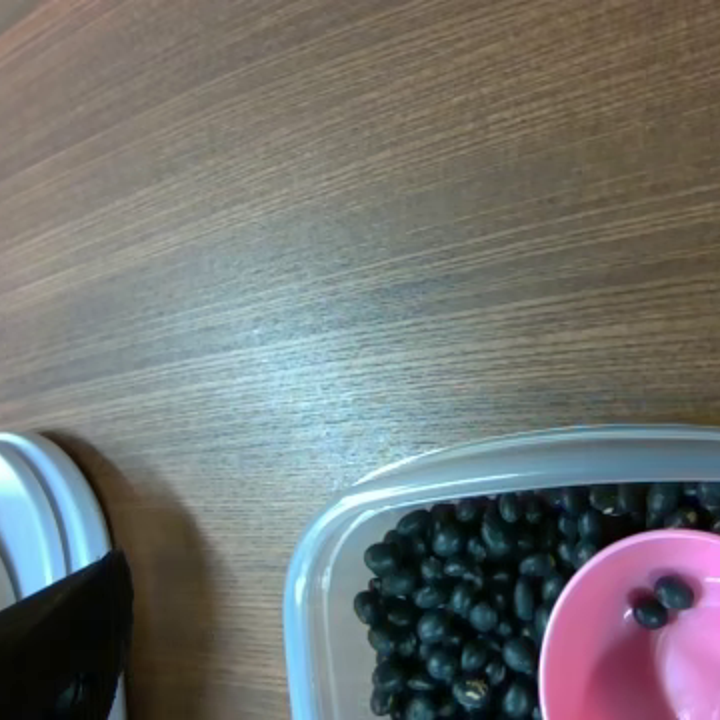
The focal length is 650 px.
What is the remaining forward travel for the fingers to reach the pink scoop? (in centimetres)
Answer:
5.3
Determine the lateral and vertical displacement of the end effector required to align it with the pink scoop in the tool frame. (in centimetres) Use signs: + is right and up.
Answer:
[4.8, -8.0]
